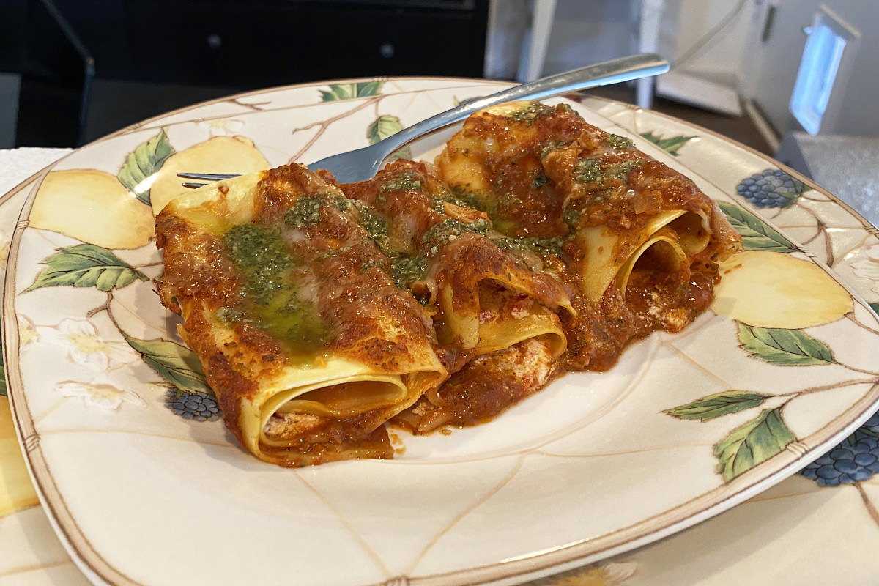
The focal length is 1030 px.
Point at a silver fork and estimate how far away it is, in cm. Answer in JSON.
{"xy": [523, 91], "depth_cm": 40.7}
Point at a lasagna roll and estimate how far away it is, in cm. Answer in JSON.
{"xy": [294, 316], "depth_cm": 28.0}
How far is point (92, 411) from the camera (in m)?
0.262
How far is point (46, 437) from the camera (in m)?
0.250
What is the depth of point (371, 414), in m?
0.278
